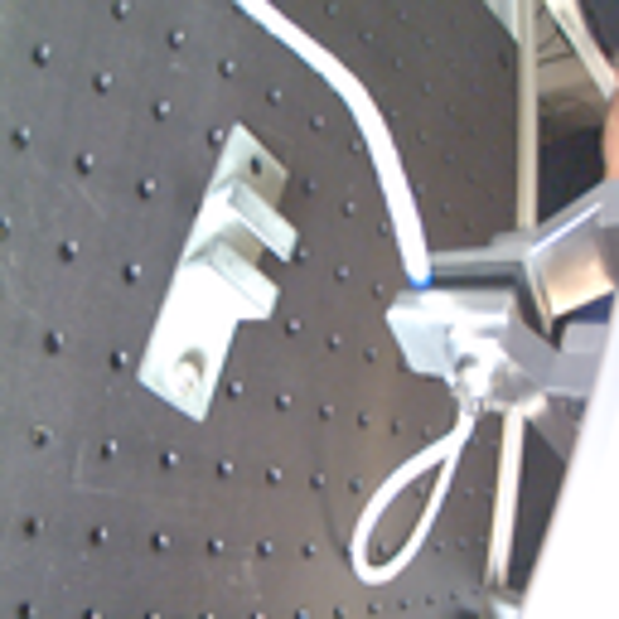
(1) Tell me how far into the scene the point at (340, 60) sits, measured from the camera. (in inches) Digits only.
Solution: 10
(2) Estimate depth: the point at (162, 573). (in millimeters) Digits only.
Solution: 187
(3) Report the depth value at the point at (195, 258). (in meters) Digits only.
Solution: 0.18
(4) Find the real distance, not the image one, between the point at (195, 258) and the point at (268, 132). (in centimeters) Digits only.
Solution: 6
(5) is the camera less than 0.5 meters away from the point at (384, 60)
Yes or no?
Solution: yes
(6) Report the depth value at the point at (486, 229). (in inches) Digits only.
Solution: 13
